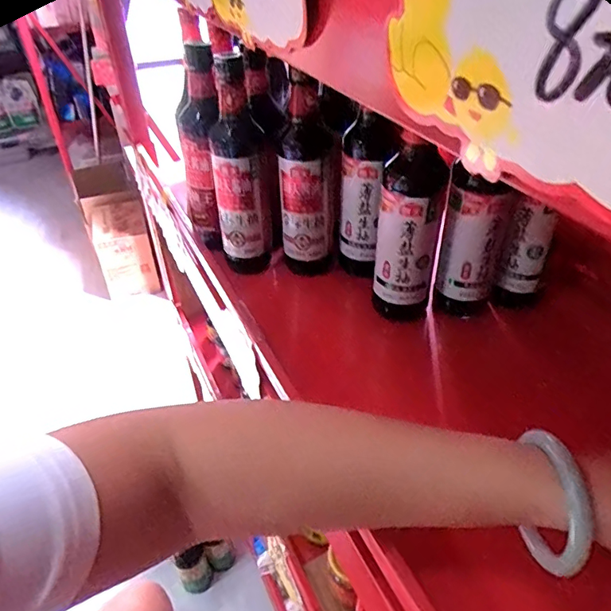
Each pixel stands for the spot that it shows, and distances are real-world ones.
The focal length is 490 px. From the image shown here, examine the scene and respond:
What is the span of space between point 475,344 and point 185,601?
97.9cm

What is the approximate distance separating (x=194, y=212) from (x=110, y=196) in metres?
1.67

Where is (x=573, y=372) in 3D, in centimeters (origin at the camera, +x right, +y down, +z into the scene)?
(32.4, 8.1, 59.7)

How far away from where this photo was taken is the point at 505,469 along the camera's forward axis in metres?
0.28

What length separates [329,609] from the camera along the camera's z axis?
26.14 inches

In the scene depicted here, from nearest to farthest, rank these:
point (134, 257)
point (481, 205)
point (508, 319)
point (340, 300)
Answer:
point (481, 205), point (508, 319), point (340, 300), point (134, 257)

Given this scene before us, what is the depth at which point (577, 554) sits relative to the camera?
25.6 centimetres

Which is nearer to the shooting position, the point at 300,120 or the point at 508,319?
the point at 300,120

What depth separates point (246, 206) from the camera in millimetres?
575

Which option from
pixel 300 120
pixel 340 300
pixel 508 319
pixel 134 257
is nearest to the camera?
pixel 300 120

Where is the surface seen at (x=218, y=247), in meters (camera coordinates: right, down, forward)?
(-0.113, -0.075, 0.638)

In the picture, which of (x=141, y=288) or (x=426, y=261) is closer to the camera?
(x=426, y=261)

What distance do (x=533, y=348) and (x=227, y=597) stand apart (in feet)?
3.14

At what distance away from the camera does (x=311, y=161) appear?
53.5 centimetres

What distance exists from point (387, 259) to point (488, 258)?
0.11 m

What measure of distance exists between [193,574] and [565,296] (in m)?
0.96

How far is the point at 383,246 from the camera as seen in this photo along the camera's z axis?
51.6 centimetres

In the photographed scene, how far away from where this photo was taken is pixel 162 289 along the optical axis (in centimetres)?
194.8

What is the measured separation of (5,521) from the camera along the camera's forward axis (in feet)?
0.66

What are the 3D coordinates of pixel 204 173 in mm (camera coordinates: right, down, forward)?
(-127, -165, 618)

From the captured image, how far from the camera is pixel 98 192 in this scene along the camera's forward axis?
2092mm

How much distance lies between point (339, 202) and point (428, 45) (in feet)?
1.50

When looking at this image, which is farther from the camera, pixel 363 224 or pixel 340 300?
pixel 340 300
